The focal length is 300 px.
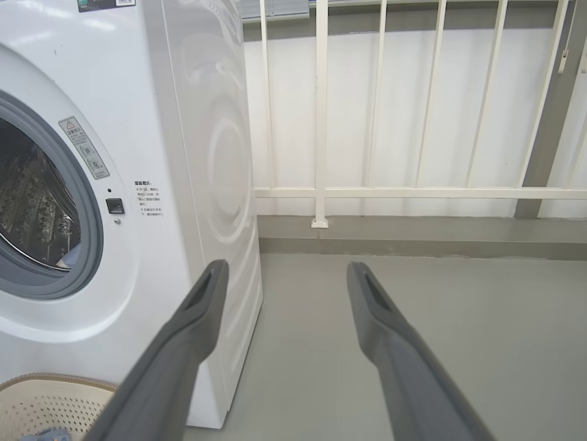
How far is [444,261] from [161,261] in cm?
94.4

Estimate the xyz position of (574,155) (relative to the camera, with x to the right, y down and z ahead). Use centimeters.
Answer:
(94.3, -21.6, 100.4)

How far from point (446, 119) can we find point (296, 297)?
79.5 cm

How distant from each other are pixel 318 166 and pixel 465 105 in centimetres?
53.8

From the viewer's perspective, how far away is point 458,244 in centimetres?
104.1

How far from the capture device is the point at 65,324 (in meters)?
0.48

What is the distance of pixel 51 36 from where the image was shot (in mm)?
291

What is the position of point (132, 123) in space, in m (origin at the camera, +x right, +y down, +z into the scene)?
(-0.179, -0.108, 0.322)

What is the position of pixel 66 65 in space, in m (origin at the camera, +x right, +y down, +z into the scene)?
(-0.246, -0.168, 0.302)

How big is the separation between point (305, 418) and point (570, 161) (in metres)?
1.27

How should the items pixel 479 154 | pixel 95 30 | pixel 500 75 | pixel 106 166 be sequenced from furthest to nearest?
pixel 479 154 → pixel 500 75 → pixel 106 166 → pixel 95 30

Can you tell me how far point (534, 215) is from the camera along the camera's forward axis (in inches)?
47.23

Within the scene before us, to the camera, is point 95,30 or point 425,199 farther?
point 425,199

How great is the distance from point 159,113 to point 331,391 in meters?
0.59

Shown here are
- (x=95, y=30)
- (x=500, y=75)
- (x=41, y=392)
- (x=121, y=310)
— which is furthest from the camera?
(x=500, y=75)

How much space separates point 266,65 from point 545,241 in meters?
1.10

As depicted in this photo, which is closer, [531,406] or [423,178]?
[531,406]

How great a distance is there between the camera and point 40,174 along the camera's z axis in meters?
0.54

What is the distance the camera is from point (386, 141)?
109.3 cm

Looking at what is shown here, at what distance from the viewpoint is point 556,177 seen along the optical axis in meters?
1.12

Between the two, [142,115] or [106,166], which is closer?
[142,115]

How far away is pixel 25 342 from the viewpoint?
0.49 metres

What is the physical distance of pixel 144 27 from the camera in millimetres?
286
